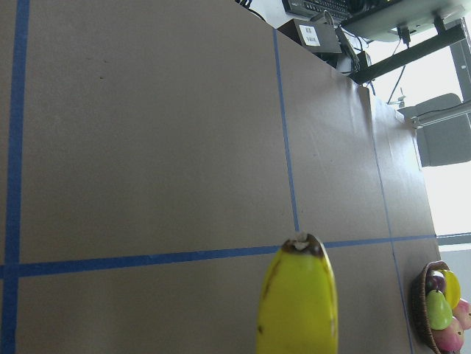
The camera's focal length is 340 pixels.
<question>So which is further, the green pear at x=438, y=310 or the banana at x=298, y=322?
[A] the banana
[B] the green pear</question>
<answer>B</answer>
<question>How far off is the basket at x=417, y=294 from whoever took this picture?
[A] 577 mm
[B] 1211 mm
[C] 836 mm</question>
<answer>C</answer>
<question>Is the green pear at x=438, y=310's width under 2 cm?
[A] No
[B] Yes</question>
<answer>A</answer>
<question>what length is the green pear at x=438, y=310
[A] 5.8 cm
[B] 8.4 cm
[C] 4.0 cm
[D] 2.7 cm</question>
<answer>B</answer>
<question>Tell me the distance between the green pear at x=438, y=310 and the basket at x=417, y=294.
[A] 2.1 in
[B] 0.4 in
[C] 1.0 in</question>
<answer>A</answer>
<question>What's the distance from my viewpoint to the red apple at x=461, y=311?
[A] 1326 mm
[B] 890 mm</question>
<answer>B</answer>
